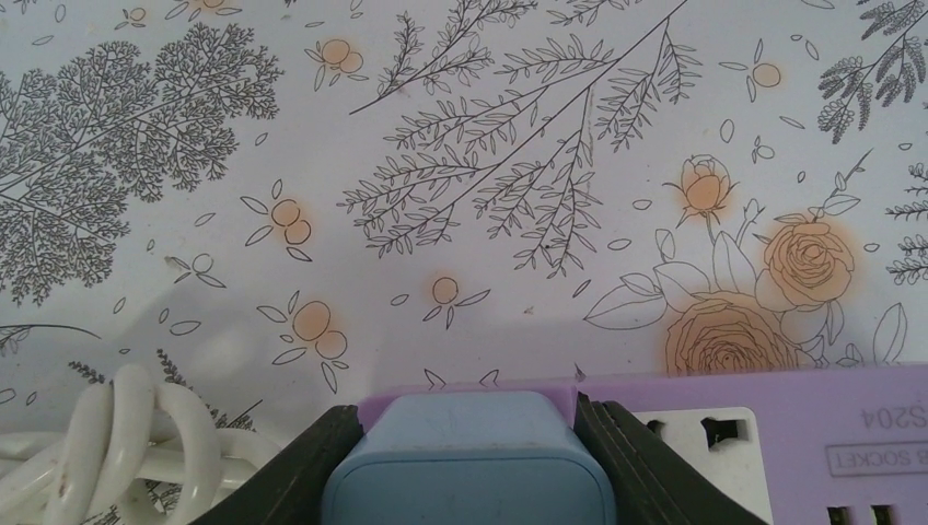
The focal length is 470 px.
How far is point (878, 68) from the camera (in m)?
0.158
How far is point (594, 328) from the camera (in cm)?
14.4
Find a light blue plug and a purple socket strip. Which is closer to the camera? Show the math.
Light blue plug: pixel (467, 465), depth ≈ 6.8 cm
Purple socket strip: pixel (766, 399), depth ≈ 11.0 cm
Compare the depths: 6.8 < 11.0
Closer: light blue plug
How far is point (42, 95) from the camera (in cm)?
16.6
